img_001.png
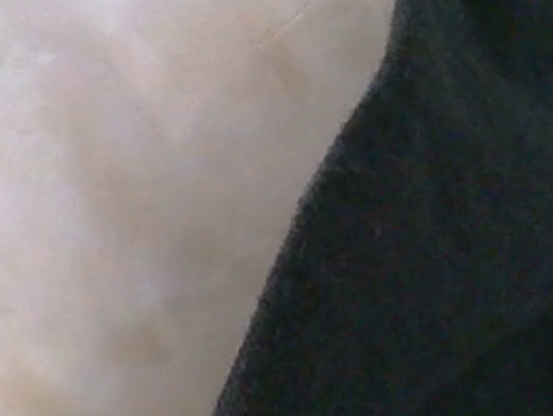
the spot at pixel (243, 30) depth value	190 mm.
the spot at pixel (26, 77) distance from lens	175 mm.
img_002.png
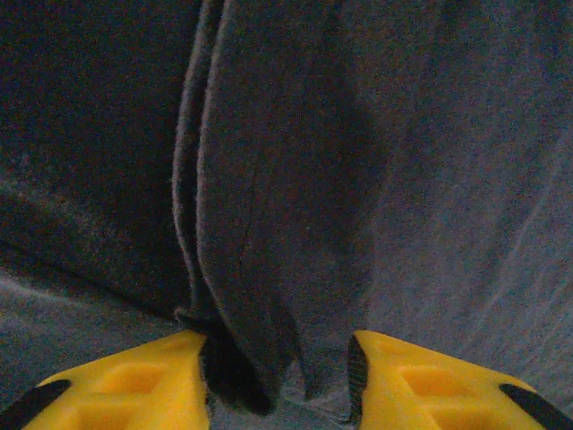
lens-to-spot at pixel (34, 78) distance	66 mm.
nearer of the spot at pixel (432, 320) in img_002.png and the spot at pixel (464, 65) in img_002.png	The spot at pixel (464, 65) in img_002.png.
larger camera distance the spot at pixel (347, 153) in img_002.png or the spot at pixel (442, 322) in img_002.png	The spot at pixel (442, 322) in img_002.png.
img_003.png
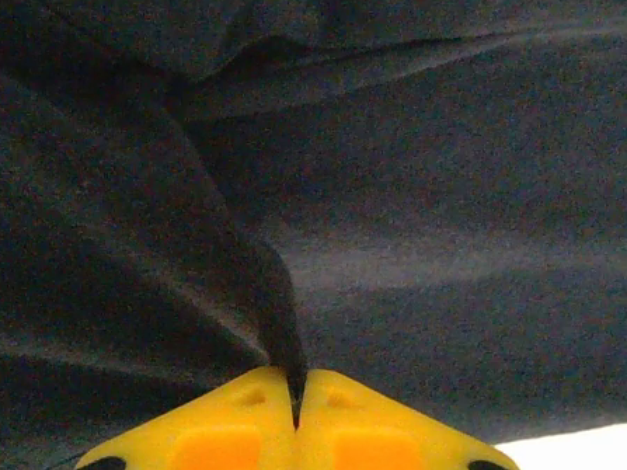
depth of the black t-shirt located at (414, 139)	125 mm.
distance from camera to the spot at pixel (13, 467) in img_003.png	126 mm.
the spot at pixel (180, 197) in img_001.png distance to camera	183 mm.
